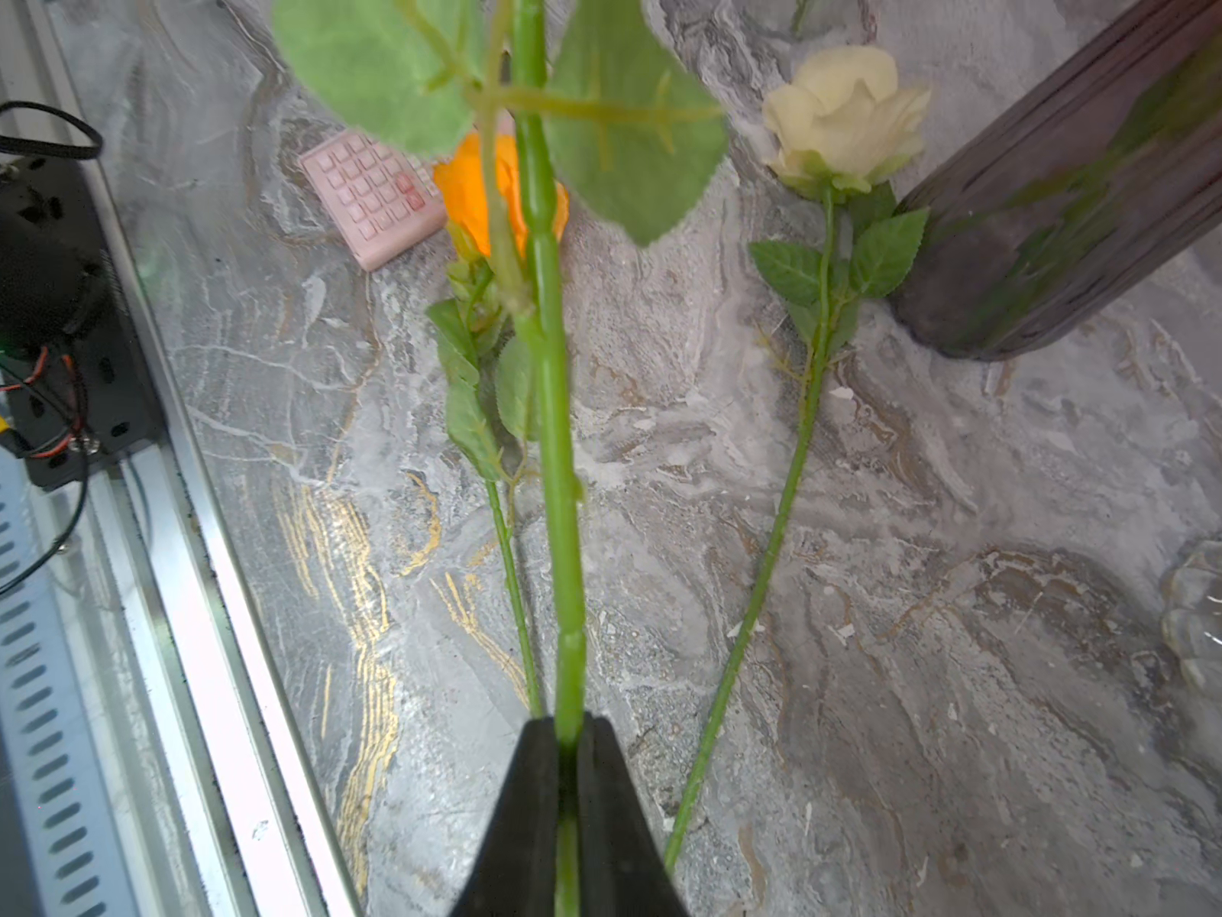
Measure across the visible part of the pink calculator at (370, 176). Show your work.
Physical span ≈ 8.1 cm
Edges: (343, 131), (411, 246)
Span in the image = √((411 − 343)² + (246 − 131)²) = 134 px
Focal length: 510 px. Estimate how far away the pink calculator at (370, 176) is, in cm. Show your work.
Distance = focal length × physical span ÷ span in the image = 510 × 8.1 ÷ 134 = 30.8 cm
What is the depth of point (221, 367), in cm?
29.6
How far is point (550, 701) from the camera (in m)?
0.256
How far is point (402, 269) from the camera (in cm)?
30.8
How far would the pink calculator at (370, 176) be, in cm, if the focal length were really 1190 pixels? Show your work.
Distance = focal length × physical span ÷ span in the image = 1190 × 8.1 ÷ 134 = 71.9 cm
